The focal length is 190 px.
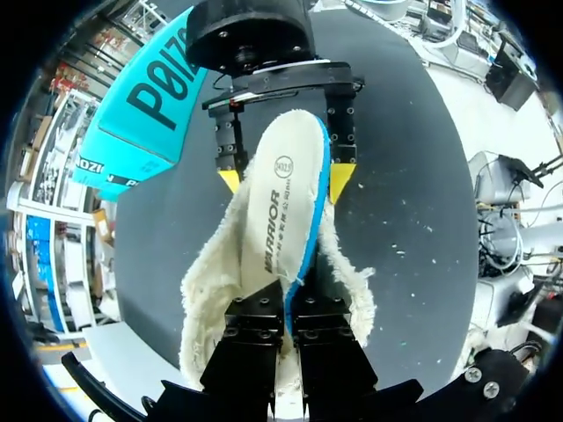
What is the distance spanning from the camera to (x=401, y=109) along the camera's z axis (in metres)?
0.159

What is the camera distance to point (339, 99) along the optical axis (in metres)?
0.110

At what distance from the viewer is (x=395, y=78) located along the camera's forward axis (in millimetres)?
164

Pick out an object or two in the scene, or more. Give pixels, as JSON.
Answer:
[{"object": "shoe", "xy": [207, 300]}]

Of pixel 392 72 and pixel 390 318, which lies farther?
pixel 392 72

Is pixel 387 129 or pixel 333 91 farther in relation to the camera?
pixel 387 129

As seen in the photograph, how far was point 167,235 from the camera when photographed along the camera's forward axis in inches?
8.67

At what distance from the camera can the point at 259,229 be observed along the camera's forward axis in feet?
0.344

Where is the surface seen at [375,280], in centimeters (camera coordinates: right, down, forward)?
(7.9, 5.7, 14.7)

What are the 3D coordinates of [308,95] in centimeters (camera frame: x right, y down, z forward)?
(2.6, -14.6, 19.0)

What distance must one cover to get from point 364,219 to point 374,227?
0.012 metres

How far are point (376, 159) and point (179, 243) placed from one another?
248 millimetres

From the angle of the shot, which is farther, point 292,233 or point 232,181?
point 232,181

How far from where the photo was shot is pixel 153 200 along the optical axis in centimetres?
24.1

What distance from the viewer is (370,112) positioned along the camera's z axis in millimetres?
168

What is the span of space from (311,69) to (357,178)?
0.104 metres

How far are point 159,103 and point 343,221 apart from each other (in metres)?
0.303

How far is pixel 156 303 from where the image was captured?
0.708 ft
